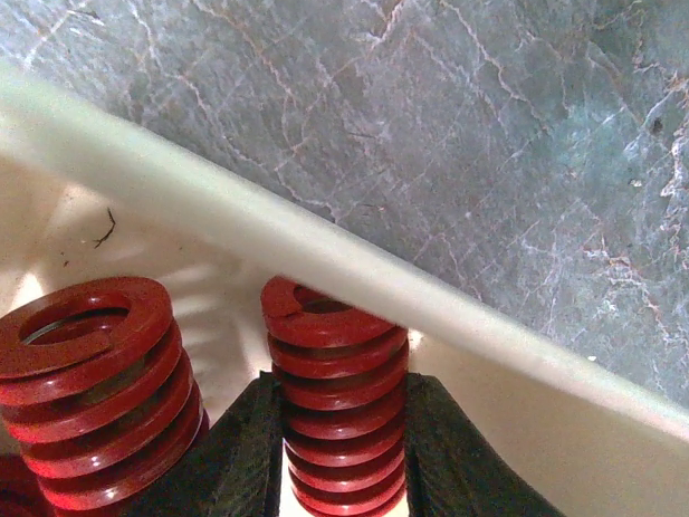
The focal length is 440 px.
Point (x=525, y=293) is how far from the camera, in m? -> About 0.129 m.
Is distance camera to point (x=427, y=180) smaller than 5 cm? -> No.
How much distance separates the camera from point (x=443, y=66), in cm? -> About 10.0 cm.
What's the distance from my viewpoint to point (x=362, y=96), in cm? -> About 9.6 cm.
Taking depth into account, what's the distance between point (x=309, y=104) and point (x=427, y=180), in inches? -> About 1.3 in.
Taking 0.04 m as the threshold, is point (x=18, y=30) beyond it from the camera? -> Yes.
